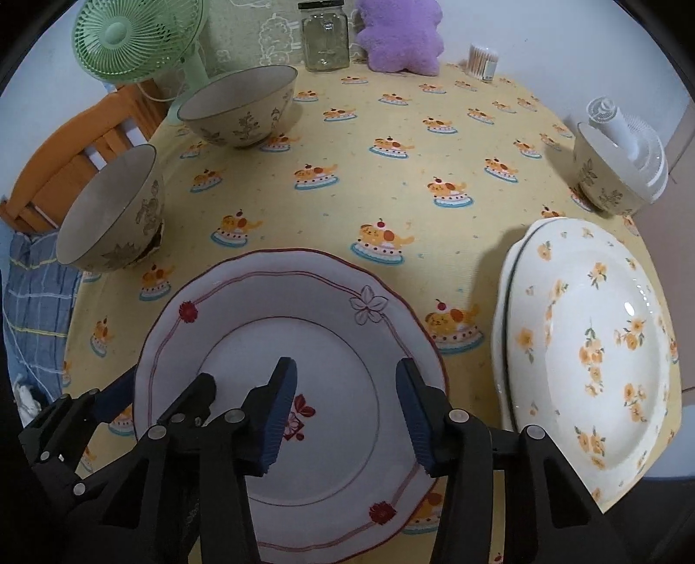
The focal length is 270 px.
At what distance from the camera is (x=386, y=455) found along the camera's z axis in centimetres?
11.6

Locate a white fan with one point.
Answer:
(629, 143)

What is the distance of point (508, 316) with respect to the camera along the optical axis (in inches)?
4.65

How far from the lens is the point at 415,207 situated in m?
0.196

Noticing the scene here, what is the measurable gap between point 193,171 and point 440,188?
0.252m

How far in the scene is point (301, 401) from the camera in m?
0.140

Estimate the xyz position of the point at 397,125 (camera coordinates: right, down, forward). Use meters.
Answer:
(0.057, -0.188, 0.244)

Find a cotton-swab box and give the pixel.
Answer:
[482,60]

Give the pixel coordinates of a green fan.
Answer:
(134, 39)

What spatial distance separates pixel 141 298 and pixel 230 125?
167 mm

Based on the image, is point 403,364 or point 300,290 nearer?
point 403,364

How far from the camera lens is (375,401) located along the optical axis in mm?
136

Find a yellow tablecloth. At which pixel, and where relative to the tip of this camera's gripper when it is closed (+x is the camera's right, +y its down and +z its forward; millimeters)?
(391, 129), offset (47, -214, 111)

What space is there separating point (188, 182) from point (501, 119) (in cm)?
39.9

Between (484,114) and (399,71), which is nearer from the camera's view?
(484,114)

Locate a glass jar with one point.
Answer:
(326, 39)

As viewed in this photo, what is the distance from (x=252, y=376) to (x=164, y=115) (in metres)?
0.593

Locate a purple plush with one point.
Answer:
[400, 34]

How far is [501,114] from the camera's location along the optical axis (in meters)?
0.265

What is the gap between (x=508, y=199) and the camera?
0.199 m

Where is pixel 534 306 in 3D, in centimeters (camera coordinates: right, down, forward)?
(10.0, 0.5, 11.7)

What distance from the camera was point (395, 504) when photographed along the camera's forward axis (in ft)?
0.313

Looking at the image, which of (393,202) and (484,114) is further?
(484,114)
